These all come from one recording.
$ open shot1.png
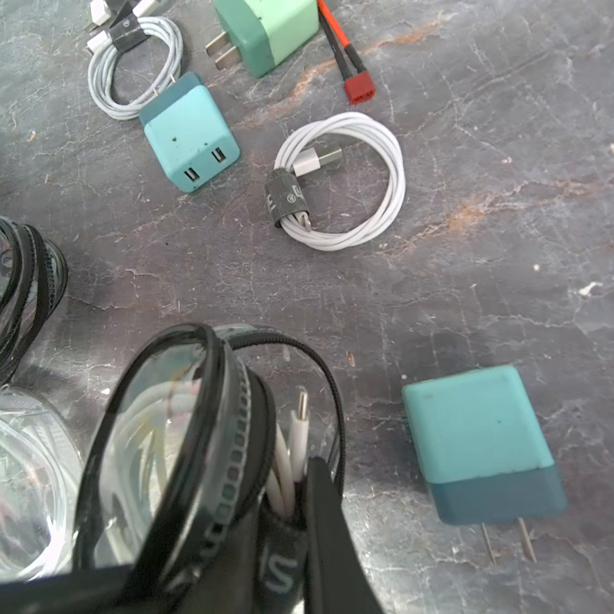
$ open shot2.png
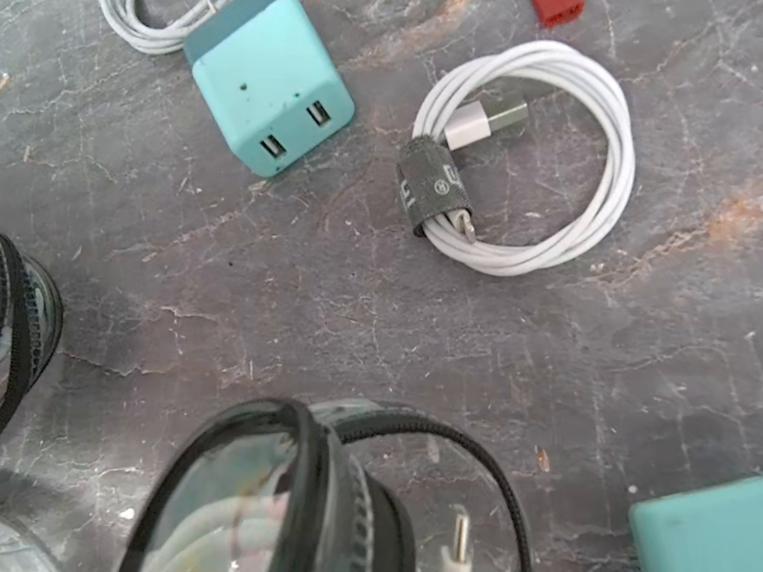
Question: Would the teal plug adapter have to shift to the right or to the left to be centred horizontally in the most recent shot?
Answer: right

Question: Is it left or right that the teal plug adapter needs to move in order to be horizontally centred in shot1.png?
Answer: right

